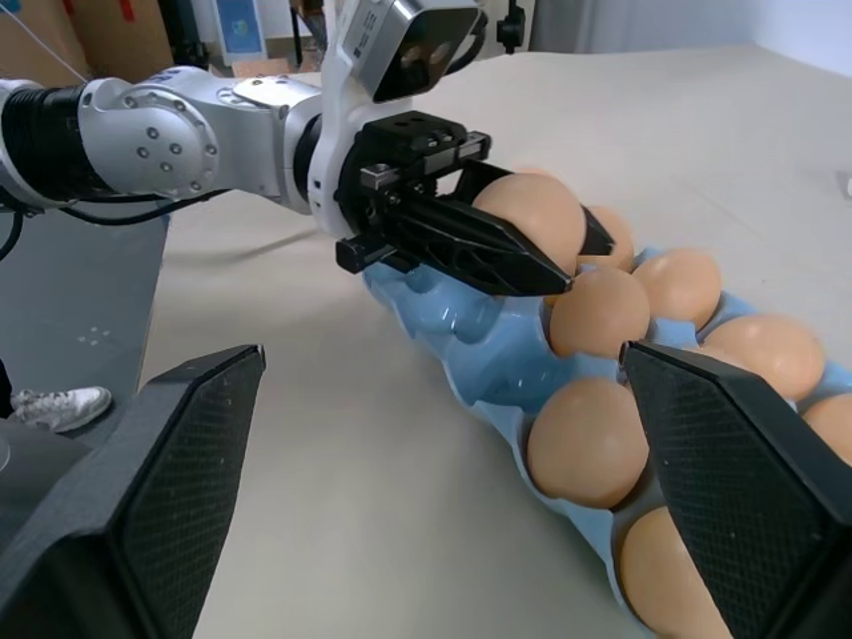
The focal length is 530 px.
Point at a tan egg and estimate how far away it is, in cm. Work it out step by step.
Location: (587, 445)
Opposite edges: (574, 501), (605, 380)
Size in pixels = √((605 − 574)² + (501 − 380)²) = 125 px
Actual size ≈ 4.1 cm
Depth = focal length × actual size ÷ size in pixels = 530 × 4.1 ÷ 125 = 17.4 cm
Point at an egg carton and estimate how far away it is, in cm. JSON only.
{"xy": [503, 372], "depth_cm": 22.1}
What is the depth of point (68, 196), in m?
0.269
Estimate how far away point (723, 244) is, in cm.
36.3
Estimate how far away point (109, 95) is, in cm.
24.1
